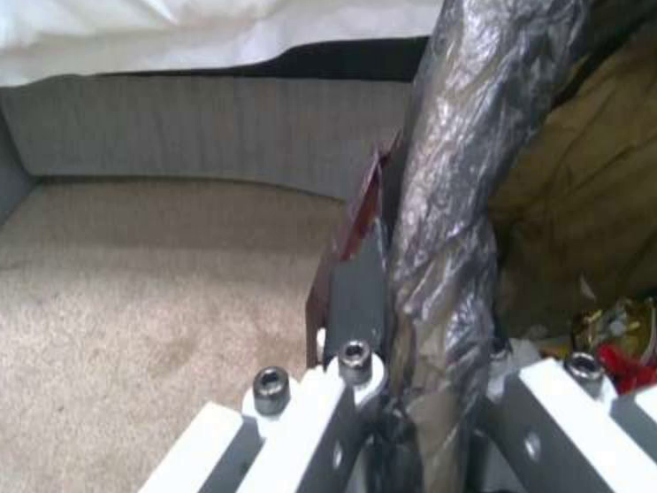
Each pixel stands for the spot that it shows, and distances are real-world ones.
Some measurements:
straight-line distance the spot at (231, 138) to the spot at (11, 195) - 336 mm
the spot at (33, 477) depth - 439 mm
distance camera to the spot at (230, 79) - 608 mm
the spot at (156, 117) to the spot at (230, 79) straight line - 123 mm
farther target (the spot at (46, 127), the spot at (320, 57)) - the spot at (46, 127)
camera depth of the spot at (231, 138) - 652 mm
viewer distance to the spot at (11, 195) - 673 mm
